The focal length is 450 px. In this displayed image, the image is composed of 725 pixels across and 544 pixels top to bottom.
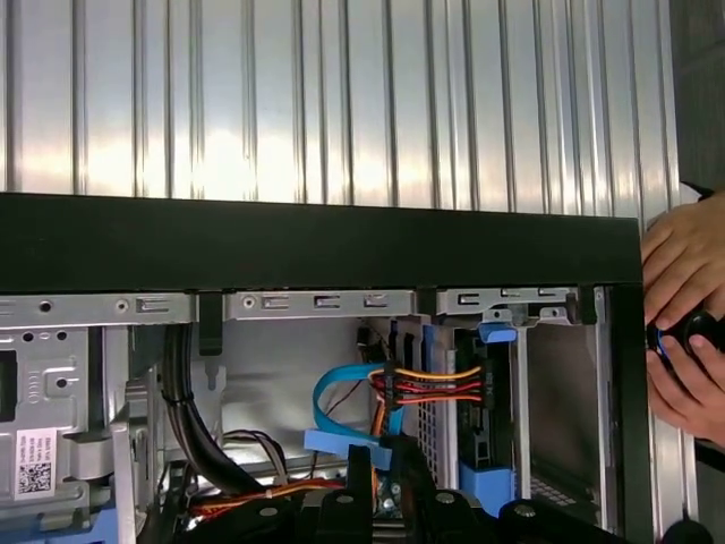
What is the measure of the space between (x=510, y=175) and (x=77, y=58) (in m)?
0.367

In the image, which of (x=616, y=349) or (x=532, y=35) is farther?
(x=532, y=35)

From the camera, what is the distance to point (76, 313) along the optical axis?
16.5 cm

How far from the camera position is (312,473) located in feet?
1.137

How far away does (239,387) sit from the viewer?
0.341 metres

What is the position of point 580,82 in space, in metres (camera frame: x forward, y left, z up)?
(0.450, -0.221, 0.198)

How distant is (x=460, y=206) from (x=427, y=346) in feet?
0.582

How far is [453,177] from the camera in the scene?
0.405 metres

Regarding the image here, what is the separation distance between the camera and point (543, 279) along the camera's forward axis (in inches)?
8.68

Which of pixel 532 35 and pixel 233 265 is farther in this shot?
pixel 532 35

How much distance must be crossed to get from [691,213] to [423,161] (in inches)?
11.27

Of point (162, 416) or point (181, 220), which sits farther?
point (162, 416)

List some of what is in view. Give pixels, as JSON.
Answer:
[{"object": "blue ribbon cable", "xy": [321, 398]}]

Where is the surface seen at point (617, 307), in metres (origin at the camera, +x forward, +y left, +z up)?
(0.233, -0.134, -0.016)

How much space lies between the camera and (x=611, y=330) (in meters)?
0.236

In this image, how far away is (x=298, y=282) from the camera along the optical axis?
18.6cm

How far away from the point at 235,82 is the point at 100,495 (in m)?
0.299

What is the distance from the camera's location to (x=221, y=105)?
0.349 m
